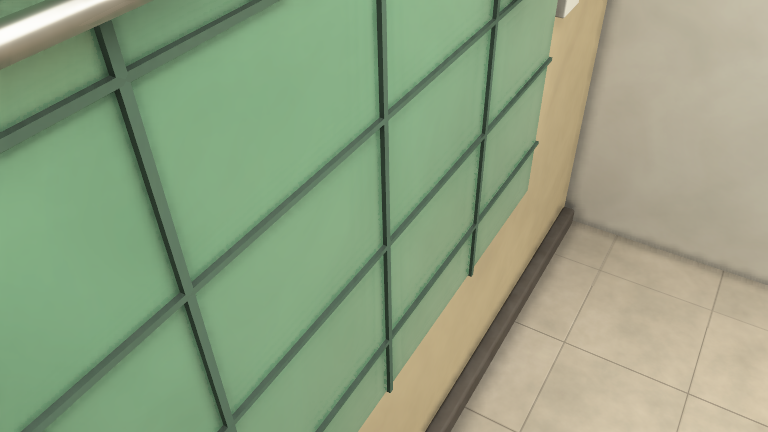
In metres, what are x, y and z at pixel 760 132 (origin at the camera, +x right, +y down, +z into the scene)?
(1.060, -0.235, 1.805)

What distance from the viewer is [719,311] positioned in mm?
1982

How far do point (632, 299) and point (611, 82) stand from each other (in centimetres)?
68.1

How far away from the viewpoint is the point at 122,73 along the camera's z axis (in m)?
0.448

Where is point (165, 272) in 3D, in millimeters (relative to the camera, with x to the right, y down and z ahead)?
(-192, 50, 564)

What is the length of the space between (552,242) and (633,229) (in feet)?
1.021

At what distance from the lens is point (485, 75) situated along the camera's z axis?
1.101 meters

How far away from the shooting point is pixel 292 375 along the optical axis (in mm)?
840

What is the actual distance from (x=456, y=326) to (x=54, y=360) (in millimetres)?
1161

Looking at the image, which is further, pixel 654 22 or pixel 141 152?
pixel 654 22

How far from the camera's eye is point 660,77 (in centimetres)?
186.6

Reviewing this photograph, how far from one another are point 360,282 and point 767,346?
1.521 metres

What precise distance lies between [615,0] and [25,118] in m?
1.746

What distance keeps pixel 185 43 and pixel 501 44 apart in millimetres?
744

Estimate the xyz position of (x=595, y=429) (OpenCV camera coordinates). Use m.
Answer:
(0.555, 0.560, 1.683)

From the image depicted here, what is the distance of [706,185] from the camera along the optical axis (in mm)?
1979

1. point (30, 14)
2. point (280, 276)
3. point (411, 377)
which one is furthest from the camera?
point (411, 377)

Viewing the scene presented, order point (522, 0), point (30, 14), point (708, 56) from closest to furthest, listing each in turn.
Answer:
point (30, 14) < point (522, 0) < point (708, 56)

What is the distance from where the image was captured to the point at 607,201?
2201 millimetres

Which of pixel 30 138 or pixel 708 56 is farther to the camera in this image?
pixel 708 56

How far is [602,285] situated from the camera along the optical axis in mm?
2076

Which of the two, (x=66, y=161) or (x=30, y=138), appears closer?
(x=30, y=138)

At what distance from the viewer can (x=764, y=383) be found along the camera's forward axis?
5.841ft
